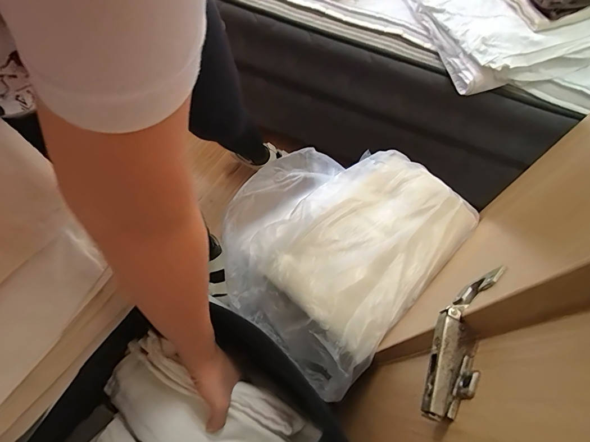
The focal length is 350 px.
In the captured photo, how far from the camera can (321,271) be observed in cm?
50.1

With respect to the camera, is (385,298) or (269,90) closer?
(385,298)

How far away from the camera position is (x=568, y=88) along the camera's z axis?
76.0cm

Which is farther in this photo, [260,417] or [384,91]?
[384,91]

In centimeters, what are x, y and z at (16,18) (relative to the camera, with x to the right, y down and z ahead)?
(-11.0, -8.0, 13.7)

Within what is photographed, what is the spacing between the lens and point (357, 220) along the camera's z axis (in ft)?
1.837

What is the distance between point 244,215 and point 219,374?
0.805 ft

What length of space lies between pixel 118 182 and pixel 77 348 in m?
0.206

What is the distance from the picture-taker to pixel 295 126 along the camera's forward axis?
1083 millimetres

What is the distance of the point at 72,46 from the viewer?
140 millimetres

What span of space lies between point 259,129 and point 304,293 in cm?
75.7

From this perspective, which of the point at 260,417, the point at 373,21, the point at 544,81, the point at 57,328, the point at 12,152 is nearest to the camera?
the point at 12,152

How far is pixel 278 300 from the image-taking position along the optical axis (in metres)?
0.523

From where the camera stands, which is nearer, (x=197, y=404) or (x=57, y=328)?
(x=57, y=328)

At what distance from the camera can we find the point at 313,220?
55.7cm

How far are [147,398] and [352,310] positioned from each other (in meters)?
0.281

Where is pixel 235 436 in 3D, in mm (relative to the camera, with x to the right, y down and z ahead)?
(-72, 261, 423)

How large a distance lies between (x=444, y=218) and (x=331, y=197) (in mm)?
184

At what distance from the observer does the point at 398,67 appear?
846 millimetres

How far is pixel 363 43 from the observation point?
849 millimetres

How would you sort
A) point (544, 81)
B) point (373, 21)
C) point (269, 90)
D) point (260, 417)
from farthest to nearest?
point (269, 90) > point (373, 21) > point (544, 81) > point (260, 417)

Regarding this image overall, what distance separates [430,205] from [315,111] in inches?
22.86

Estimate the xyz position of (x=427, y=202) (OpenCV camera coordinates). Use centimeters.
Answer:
(21.7, -3.1, 57.4)
